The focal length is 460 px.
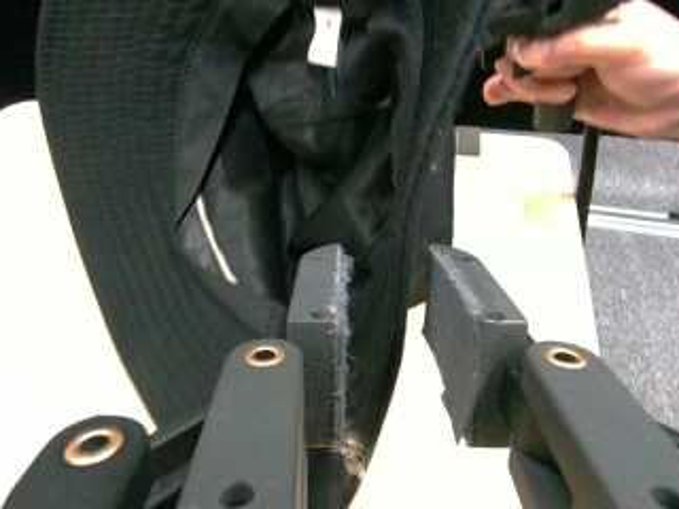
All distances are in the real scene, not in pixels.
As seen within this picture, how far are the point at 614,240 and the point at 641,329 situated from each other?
0.944 feet

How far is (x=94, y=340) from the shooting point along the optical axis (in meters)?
0.283

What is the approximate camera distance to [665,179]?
53.95 inches

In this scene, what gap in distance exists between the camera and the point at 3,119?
0.505m

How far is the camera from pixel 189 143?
170 millimetres

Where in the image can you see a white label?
(327, 32)

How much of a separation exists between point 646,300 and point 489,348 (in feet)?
3.934

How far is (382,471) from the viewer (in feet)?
0.712

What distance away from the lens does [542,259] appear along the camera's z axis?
1.007 feet

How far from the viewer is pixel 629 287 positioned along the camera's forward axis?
108.2cm

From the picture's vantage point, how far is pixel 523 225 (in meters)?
0.333

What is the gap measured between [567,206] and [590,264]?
926mm

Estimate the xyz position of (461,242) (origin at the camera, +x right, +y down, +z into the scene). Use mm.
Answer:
(86, -8, 324)

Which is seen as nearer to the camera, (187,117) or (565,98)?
(187,117)

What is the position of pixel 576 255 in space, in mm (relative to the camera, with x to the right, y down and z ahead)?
(160, 1, 308)

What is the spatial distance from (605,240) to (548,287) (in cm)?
107.2

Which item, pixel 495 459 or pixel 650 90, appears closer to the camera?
pixel 495 459
